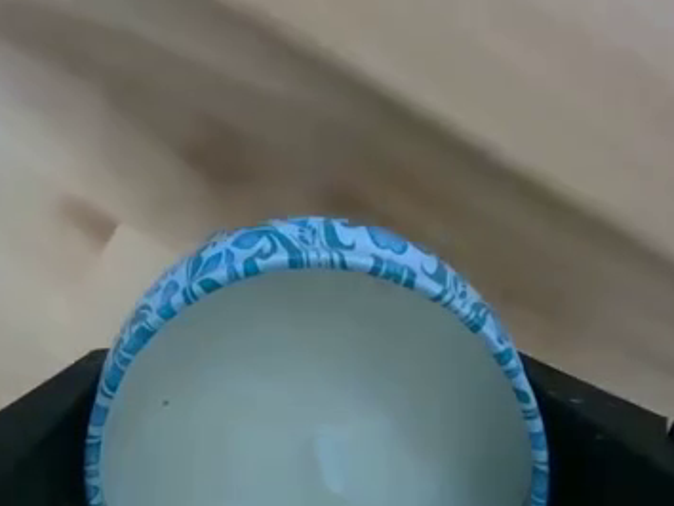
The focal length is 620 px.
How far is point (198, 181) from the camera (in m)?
0.192
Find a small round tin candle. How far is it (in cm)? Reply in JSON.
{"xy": [318, 421], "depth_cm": 8.2}
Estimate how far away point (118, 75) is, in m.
0.195
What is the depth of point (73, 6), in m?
0.196
